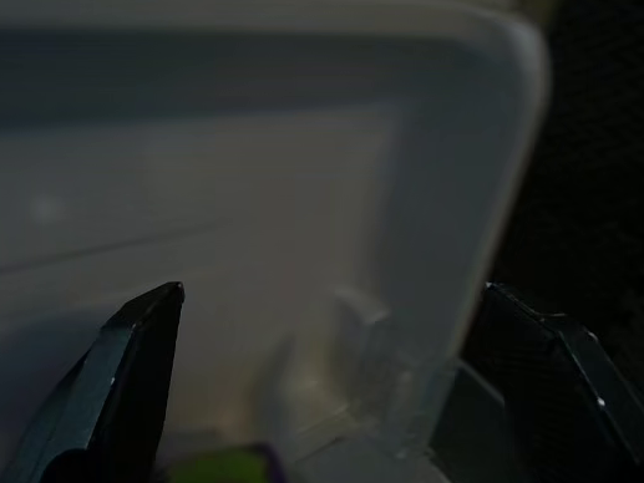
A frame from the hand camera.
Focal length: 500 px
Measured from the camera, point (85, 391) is 2.8 in away.
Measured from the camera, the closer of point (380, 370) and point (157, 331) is point (157, 331).
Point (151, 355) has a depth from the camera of 3.3 in.
